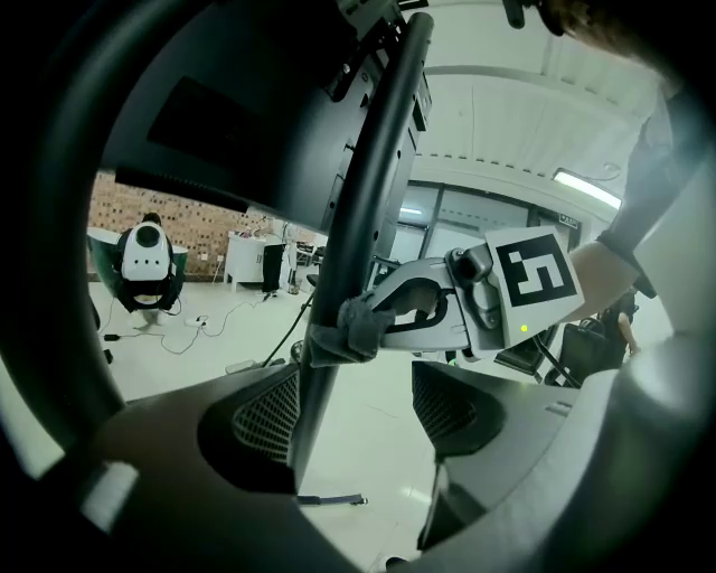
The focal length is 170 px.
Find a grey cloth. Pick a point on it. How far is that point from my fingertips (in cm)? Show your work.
Where the fingertips would meet: at (368, 361), depth ~ 11.0 cm
Grey cloth: at (354, 340), depth ~ 13.3 cm
Ahead = object depth - fingertip depth = 13.3 - 11.0 = 2.3 cm
Right of the fingertips ~ -1.0 cm
Down from the fingertips ~ -0.7 cm
Straight-line distance = sqrt(ahead**2 + right**2 + down**2) = sqrt(2.3**2 + (-1.0)**2 + (-0.7)**2) = 2.6 cm
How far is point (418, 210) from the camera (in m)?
2.999
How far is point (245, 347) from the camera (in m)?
1.223
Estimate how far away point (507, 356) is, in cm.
226.1
